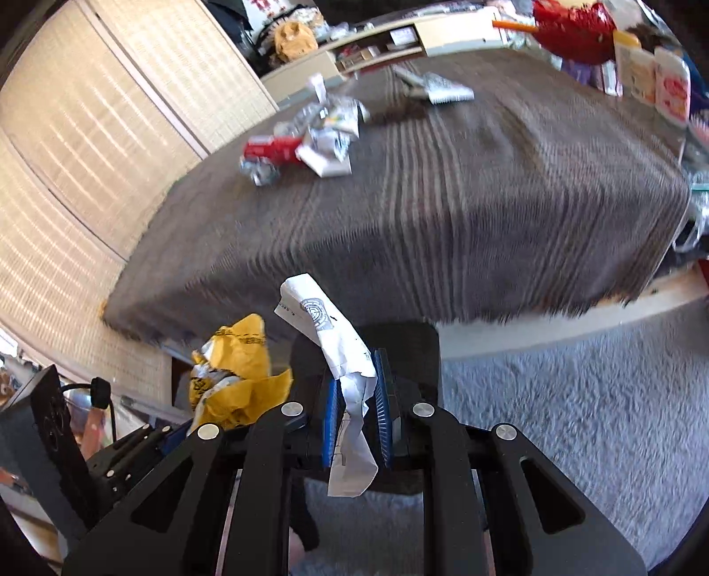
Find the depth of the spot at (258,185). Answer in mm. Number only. 309
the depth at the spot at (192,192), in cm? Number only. 48.3
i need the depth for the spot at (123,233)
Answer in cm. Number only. 67.1
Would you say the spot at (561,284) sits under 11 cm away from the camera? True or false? false
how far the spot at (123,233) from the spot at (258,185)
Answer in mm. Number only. 772
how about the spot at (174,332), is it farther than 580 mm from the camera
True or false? false
